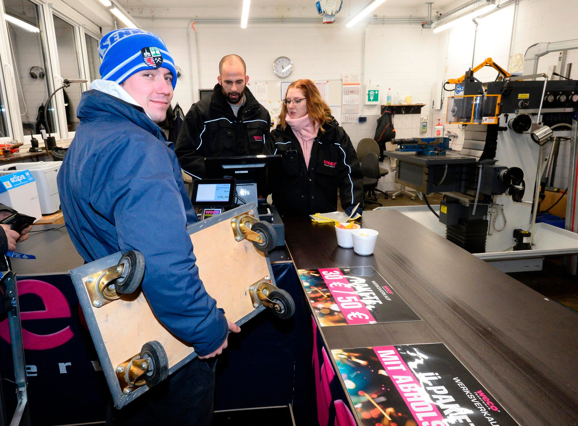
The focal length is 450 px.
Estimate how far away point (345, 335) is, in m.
1.28
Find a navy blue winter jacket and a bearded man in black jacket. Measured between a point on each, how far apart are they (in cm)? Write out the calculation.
Navy blue winter jacket: at (136, 213), depth ≈ 110.1 cm
Bearded man in black jacket: at (223, 121), depth ≈ 264.7 cm
Difference across the image ≈ 54.5 cm
Depth difference = 264.7 − 110.1 = 154.6 cm
Distance = √(difference across the image² + depth difference²) = √(54.5² + 154.6²) = 163.9 cm
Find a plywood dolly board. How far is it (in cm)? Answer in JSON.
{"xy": [136, 319], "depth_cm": 117.5}
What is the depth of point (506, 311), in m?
1.37
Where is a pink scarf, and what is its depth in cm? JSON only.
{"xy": [304, 133], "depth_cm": 238.6}
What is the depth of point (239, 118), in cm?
267.7
